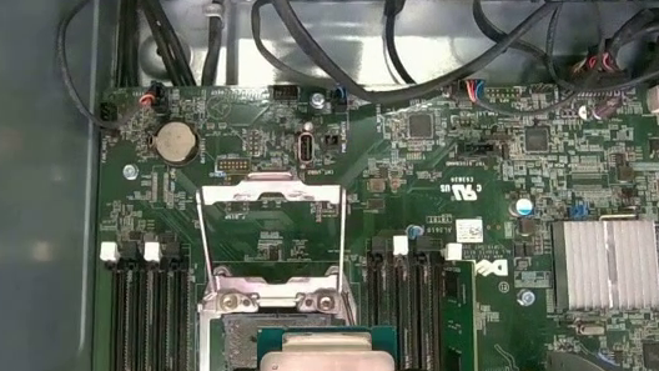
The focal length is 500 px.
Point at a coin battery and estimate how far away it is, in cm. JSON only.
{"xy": [174, 140], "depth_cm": 24.5}
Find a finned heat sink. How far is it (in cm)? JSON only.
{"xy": [608, 262], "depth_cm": 23.0}
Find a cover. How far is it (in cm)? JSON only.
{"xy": [272, 191], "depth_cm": 24.6}
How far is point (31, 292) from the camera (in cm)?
19.2
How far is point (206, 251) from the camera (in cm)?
24.0
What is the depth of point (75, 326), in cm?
22.9
